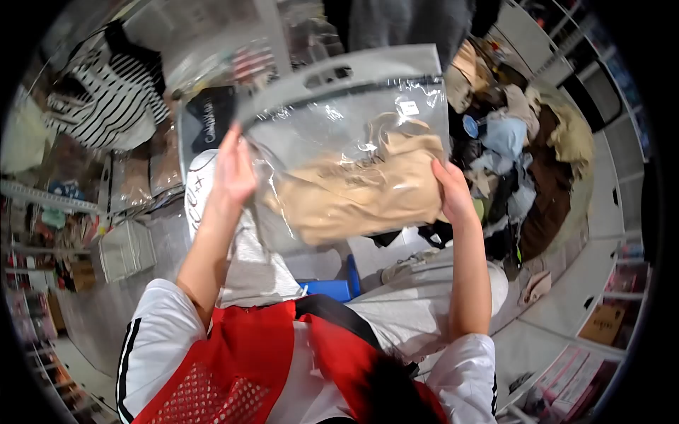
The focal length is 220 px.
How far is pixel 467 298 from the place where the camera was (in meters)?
0.277

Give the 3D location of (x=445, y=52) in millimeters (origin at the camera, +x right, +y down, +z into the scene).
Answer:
(281, -379, 354)

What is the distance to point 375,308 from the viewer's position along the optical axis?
1.347 feet

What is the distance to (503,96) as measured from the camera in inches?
17.81

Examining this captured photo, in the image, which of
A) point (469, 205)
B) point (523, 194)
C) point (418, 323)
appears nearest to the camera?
point (469, 205)

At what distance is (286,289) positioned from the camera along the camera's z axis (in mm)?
435

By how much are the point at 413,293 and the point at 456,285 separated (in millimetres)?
114

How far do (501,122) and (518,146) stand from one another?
0.293 ft

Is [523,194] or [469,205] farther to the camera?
[523,194]

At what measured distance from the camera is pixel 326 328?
0.881 feet

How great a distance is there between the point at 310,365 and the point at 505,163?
778 millimetres

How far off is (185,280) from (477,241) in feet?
1.518

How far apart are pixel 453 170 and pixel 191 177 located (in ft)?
1.477

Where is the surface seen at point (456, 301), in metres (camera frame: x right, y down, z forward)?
(0.217, 0.151, 0.297)

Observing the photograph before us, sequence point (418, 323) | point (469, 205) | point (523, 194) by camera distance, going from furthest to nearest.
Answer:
point (523, 194), point (418, 323), point (469, 205)

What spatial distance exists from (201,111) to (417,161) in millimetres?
648

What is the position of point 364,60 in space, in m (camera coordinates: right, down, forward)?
(0.052, -0.213, 0.249)

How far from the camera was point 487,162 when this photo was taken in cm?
54.4

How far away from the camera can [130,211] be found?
0.592m

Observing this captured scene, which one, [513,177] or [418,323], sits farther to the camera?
[513,177]

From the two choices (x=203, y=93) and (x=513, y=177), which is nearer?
(x=513, y=177)

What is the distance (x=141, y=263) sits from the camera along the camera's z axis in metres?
0.649

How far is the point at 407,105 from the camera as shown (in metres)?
0.266
